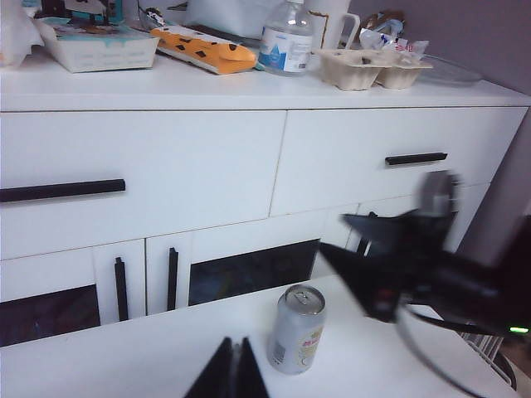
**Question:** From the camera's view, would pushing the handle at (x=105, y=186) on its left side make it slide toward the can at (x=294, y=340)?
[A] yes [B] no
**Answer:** A

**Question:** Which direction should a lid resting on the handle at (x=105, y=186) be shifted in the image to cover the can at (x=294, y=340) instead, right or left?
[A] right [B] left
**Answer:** A

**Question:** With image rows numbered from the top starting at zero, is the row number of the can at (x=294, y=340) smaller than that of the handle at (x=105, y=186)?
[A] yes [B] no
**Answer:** B

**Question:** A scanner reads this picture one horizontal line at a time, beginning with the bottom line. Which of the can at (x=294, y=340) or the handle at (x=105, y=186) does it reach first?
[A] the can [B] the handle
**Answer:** A

